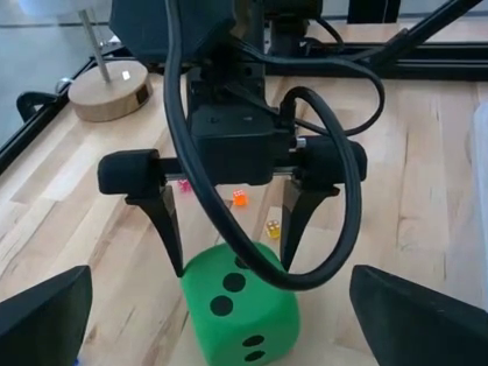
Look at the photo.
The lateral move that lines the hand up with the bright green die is 29 mm to the right.
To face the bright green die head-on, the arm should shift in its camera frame down.
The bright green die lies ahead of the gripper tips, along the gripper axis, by 133 mm.
